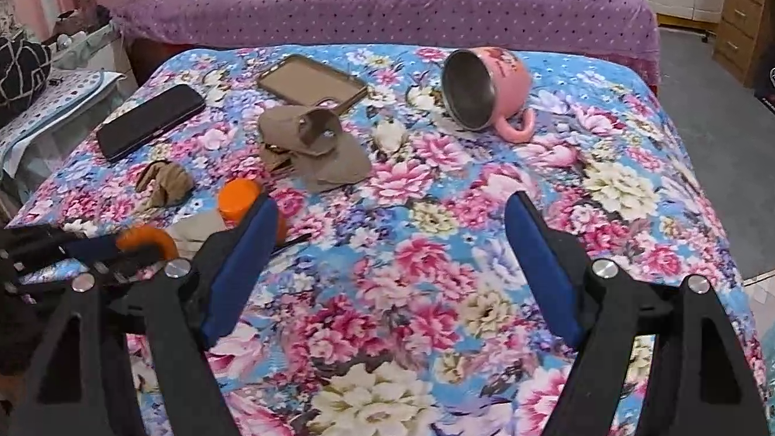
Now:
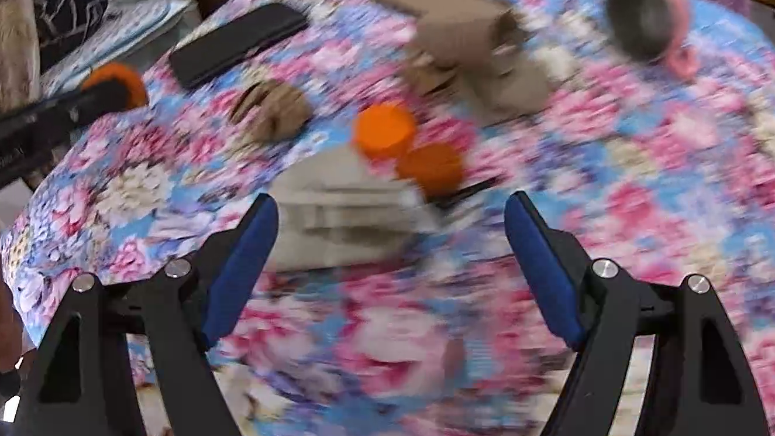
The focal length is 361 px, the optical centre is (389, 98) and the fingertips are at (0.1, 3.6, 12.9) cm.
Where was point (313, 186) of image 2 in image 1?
[183, 238]
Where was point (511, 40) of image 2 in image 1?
[331, 127]
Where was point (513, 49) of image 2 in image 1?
[332, 134]
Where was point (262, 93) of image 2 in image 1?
[155, 170]
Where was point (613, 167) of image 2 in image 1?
[410, 226]
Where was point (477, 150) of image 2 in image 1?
[303, 213]
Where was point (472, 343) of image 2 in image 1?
[275, 348]
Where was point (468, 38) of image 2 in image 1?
[287, 131]
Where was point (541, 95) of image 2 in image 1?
[359, 168]
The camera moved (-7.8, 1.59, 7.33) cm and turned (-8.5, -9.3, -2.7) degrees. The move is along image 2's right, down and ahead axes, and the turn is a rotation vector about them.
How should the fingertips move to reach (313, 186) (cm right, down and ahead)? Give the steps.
In image 1: (183, 238)
Lens distortion: too large to triangulate
Depth ~ 17.9 cm
Right of the camera ~ -3.9 cm
Down from the camera ~ 4.5 cm
Offset = (right, down, depth) - fingertips = (-3.9, 4.5, 17.9) - (0.1, 3.6, 12.9) = (-4.0, 0.9, 5.0) cm
Between the fingers? no
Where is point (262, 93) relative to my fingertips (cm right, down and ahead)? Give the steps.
In image 1: (155, 170)
Lens distortion: too large to triangulate
Depth ~ 22.8 cm
Right of the camera ~ -8.4 cm
Down from the camera ~ -0.3 cm
Offset = (right, down, depth) - fingertips = (-8.4, -0.3, 22.8) - (0.1, 3.6, 12.9) = (-8.5, -3.9, 9.9) cm
Between the fingers? no
